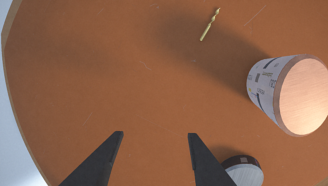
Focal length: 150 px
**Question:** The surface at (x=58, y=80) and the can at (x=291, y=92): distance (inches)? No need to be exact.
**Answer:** About 18 inches.

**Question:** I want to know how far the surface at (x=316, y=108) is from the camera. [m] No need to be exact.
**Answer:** About 0.08 meters.

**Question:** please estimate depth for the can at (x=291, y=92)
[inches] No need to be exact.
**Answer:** About 3 inches.

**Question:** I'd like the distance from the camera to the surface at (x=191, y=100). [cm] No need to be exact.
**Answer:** About 23 centimeters.

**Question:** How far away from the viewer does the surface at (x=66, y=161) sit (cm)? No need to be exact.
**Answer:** About 38 centimeters.

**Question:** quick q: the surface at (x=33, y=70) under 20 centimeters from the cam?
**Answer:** No.

